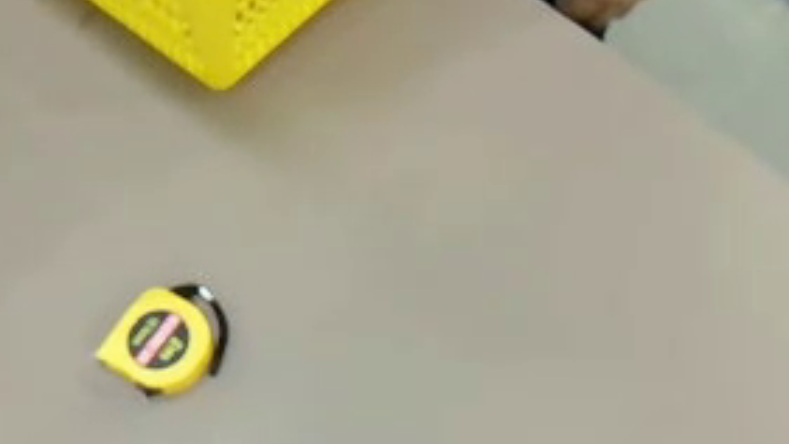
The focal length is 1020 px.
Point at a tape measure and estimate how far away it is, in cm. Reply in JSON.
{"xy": [167, 341], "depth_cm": 61.1}
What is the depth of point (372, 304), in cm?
63.4
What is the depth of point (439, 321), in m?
0.63
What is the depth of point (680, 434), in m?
0.59
